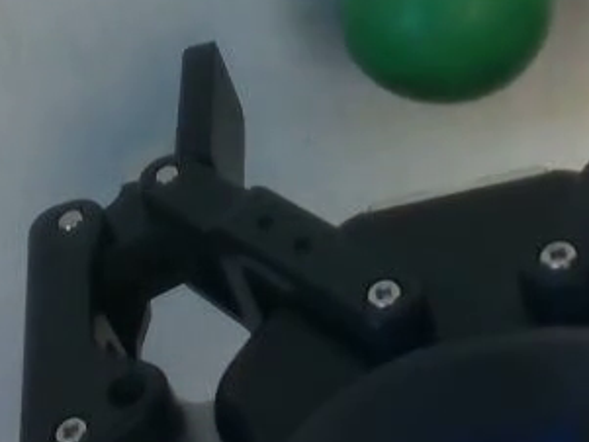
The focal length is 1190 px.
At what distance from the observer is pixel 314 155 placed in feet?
0.989

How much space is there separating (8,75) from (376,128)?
9.1 centimetres

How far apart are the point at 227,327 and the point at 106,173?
0.209 feet

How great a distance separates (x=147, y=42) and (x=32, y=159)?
0.158 feet

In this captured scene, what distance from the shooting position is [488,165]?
302mm

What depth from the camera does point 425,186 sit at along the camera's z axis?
307mm

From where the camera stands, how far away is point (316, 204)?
12.31 inches

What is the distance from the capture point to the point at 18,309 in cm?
34.0

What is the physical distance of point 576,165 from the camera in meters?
0.302

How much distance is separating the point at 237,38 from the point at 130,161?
0.047 meters

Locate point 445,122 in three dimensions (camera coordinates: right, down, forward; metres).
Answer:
(0.037, -0.025, 0.294)

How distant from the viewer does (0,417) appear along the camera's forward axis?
371 mm

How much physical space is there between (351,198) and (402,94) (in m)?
0.067

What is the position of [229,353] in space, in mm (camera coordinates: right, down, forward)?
(-19, 39, 350)

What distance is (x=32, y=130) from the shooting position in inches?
11.72

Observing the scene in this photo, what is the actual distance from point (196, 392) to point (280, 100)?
0.362 feet

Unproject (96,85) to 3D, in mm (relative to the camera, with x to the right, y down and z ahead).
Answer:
(-48, -33, 288)

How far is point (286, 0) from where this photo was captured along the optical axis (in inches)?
10.70
